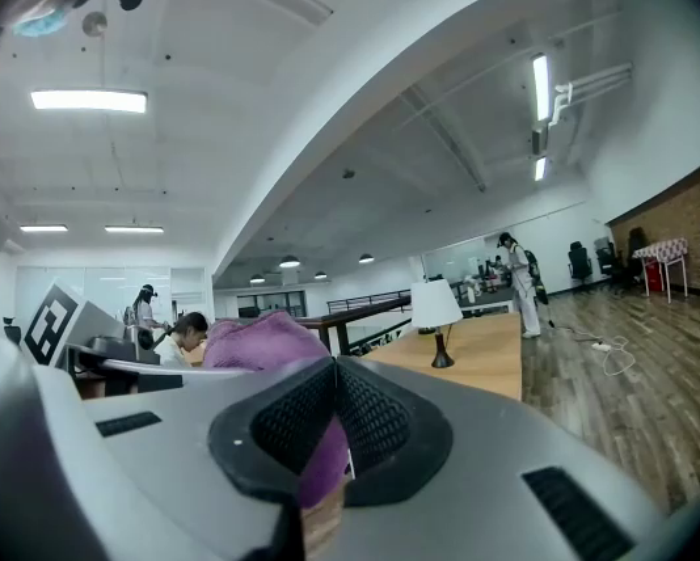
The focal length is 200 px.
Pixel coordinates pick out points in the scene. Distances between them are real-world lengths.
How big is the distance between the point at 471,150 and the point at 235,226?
468.9cm

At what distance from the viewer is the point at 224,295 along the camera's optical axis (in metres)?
6.165

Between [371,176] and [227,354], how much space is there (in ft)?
15.479

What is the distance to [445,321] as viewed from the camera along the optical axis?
0.733m

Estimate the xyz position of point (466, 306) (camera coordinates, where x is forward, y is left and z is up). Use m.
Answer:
(2.426, -1.519, -0.354)

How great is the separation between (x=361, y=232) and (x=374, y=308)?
237.59 inches

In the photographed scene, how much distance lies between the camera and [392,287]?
6607mm

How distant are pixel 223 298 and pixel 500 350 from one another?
737.8 centimetres

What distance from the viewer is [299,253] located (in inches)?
287.03

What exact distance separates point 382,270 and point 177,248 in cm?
636.0

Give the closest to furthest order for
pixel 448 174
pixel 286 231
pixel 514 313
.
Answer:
pixel 514 313
pixel 448 174
pixel 286 231

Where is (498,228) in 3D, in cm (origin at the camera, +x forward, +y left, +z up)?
(511.4, -451.0, 145.9)

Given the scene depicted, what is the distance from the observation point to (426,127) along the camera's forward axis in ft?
9.080

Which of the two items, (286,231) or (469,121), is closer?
(469,121)

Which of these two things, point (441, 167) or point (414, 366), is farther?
point (441, 167)

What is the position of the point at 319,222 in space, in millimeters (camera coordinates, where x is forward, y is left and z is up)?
(6026, 971, 1847)

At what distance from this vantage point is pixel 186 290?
4438 millimetres

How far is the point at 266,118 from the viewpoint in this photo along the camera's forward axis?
7.051 ft

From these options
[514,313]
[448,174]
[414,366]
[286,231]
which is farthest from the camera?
[286,231]

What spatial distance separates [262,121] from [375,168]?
2479 mm

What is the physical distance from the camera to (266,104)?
1.914 metres

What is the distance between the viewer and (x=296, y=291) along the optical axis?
685.5cm

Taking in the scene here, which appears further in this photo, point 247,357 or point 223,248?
point 223,248
